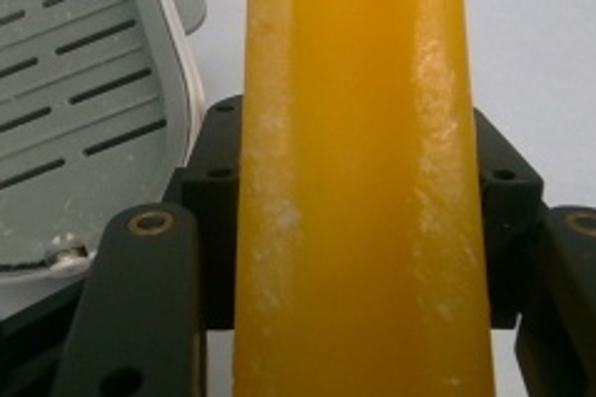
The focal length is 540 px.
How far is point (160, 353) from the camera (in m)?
0.06
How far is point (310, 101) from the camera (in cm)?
7.7
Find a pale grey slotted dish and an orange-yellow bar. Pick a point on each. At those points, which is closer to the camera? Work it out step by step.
Pale grey slotted dish: pixel (11, 96), depth ≈ 16.1 cm
Orange-yellow bar: pixel (360, 340), depth ≈ 6.9 cm
Comparison: 6.9 < 16.1
Closer to the camera: orange-yellow bar
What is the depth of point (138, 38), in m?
0.16
